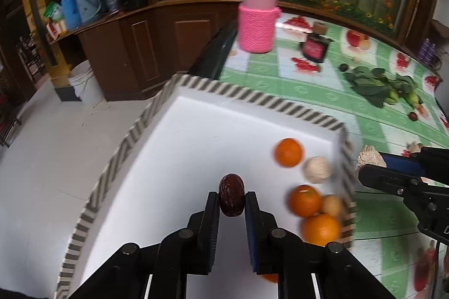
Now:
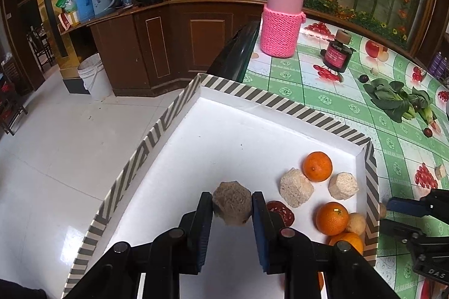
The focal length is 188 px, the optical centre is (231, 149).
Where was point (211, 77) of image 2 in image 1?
[187, 77]
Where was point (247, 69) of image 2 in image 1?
[224, 67]
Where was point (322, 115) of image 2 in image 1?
[294, 104]
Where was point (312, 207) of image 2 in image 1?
[285, 191]
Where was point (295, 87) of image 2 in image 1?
[272, 80]
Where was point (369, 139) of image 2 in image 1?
[342, 125]
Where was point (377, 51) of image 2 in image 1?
[358, 40]
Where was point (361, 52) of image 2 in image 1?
[342, 42]
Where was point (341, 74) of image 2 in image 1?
[320, 65]
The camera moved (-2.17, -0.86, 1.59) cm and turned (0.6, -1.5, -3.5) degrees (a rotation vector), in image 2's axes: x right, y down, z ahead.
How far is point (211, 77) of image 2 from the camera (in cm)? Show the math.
Same point in image 1: (187, 77)
Lens distortion: too large to triangulate
Estimated depth ~ 20.1 cm
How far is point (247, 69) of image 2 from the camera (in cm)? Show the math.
Same point in image 1: (224, 67)
Lens distortion: too large to triangulate
Estimated depth ~ 30.0 cm
